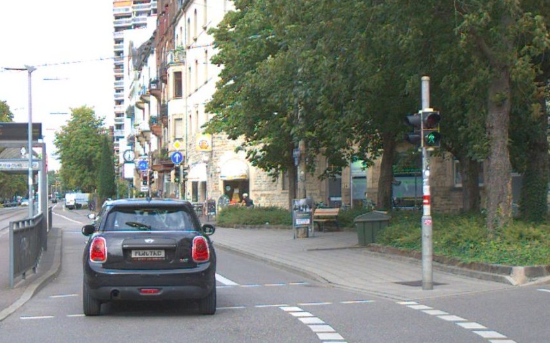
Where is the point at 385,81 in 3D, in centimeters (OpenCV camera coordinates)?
(263, -206, 2572)

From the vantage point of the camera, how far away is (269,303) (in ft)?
47.8

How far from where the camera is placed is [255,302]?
1456cm

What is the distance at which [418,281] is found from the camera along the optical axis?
1878 centimetres

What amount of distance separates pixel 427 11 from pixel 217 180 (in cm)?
4561

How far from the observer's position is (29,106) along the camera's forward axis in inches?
866

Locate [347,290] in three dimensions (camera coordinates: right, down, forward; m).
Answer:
(1.17, 1.85, 17.18)

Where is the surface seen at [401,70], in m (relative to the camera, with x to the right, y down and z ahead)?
(2.89, -2.23, 24.62)

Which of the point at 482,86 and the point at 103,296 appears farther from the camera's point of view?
the point at 482,86

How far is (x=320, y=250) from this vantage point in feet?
89.7

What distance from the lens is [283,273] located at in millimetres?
22043

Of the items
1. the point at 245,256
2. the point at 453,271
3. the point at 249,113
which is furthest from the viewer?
the point at 249,113

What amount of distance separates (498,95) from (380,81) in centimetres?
390

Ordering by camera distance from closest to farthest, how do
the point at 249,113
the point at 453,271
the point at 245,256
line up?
the point at 453,271 → the point at 245,256 → the point at 249,113

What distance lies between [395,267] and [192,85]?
5598cm

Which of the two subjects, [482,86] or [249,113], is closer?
[482,86]

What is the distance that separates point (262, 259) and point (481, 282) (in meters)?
9.35

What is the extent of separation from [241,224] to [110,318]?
106ft

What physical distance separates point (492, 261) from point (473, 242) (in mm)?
1807

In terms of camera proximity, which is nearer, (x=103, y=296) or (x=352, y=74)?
(x=103, y=296)

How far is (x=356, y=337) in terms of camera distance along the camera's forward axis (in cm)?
1120

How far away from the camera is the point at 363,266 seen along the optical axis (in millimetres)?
21772

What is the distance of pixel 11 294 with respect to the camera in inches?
612
